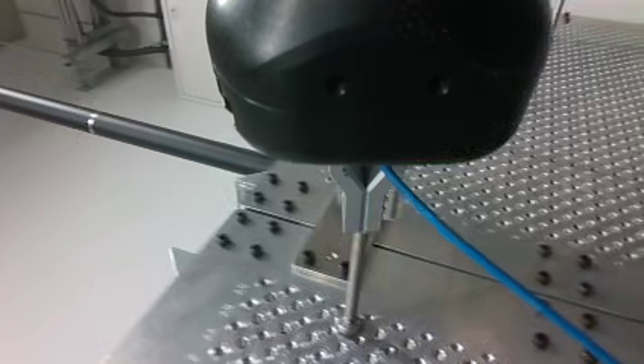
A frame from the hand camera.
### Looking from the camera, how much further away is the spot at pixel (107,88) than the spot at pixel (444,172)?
Around 1554 mm, I think.

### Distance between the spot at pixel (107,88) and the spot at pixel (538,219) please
They're about 2029 mm apart.

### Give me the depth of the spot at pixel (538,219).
409 mm or so.

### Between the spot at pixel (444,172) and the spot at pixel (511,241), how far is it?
approx 104 mm

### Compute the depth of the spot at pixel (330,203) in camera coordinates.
Estimated at 408 mm.

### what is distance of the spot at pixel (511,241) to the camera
It's roughly 384 mm from the lens.

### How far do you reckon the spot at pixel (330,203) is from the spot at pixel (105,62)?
It's about 2052 mm.

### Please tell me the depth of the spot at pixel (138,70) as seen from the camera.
About 2148 mm.

